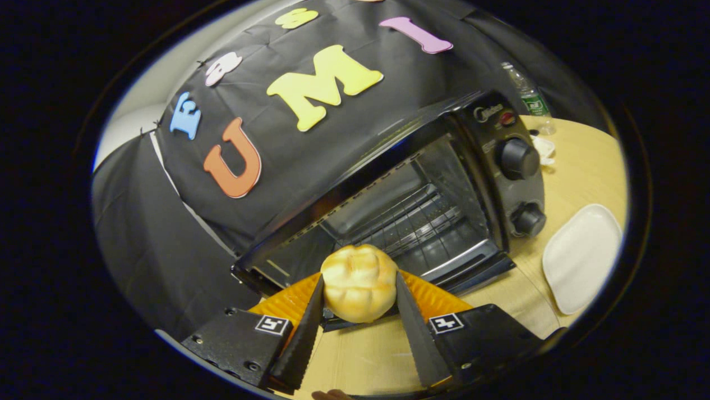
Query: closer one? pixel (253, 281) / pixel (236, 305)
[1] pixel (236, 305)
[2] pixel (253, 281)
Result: [2]
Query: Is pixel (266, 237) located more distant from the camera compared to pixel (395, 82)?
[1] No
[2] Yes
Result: [1]
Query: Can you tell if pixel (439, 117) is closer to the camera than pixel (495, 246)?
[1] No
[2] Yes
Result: [2]
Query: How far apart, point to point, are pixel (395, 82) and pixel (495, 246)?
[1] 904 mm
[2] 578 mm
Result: [2]
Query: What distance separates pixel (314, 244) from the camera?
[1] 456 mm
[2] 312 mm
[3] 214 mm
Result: [2]
